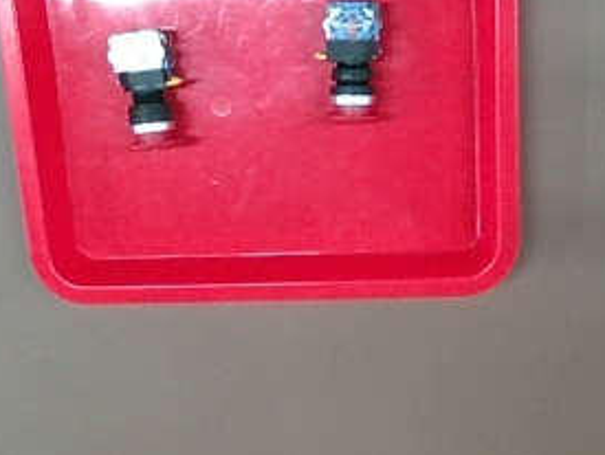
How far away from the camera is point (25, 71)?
571mm

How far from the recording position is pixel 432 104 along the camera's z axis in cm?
56.8

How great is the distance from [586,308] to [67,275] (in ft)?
1.20

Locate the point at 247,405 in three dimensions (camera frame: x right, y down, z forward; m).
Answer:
(-0.040, 0.133, 0.643)

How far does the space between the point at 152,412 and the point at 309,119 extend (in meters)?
0.25

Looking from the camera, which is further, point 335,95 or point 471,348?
point 471,348

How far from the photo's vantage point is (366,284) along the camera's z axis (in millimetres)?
579

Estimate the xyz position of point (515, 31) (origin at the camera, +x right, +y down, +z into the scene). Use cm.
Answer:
(13.3, -12.2, 52.2)

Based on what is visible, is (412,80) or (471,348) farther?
(471,348)

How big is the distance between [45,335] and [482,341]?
32.4 centimetres

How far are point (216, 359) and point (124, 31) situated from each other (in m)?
0.24

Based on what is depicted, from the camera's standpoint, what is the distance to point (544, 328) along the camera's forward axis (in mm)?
600

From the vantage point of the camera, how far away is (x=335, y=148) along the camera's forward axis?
58.4cm

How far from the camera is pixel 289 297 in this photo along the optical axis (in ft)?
1.93

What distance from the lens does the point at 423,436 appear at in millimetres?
633

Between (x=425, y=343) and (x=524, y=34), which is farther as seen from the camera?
(x=425, y=343)

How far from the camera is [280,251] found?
60.8cm

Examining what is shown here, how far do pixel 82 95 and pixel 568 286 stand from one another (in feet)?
1.19

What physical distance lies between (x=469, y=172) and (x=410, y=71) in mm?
80

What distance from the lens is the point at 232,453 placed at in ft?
2.15

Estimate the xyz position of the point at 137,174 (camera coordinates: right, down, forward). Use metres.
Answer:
(-0.115, -0.037, 0.606)
